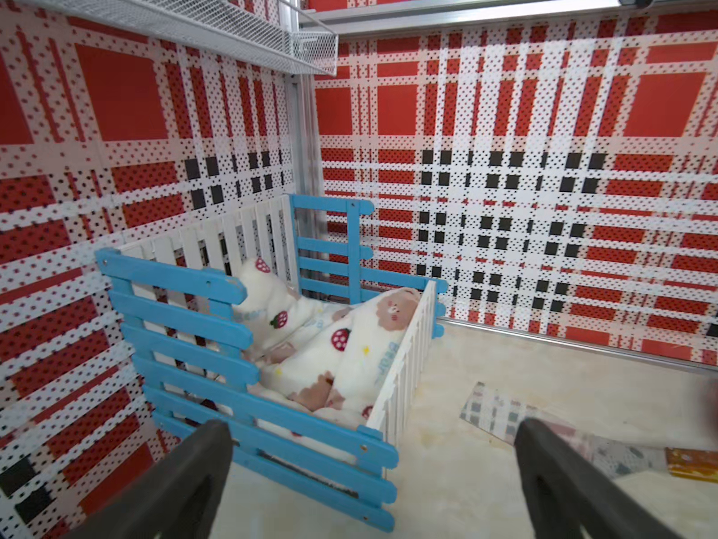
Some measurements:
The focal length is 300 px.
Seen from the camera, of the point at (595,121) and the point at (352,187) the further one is the point at (352,187).
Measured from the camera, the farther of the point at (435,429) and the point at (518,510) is the point at (435,429).
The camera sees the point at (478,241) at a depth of 21 in.
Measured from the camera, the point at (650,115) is 15 in away.
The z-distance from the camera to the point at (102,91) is 11 in.
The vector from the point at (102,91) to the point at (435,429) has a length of 18 in.
